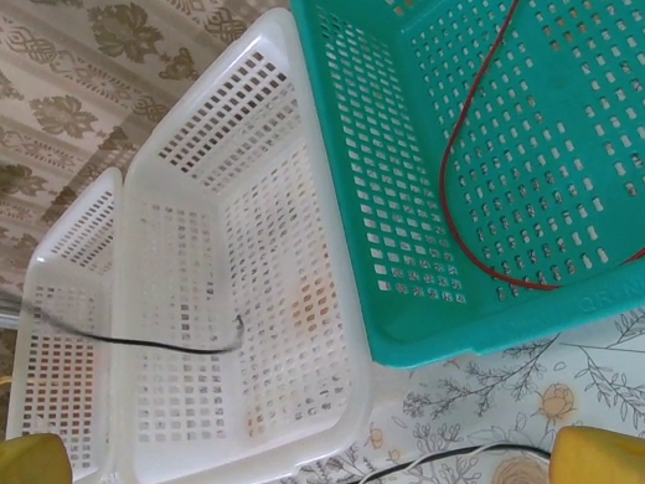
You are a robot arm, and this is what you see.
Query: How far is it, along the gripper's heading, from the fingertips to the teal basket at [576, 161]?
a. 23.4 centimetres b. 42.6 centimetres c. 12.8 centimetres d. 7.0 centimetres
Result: a.
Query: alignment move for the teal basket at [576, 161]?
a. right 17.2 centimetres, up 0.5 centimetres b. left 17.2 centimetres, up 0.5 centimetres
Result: a.
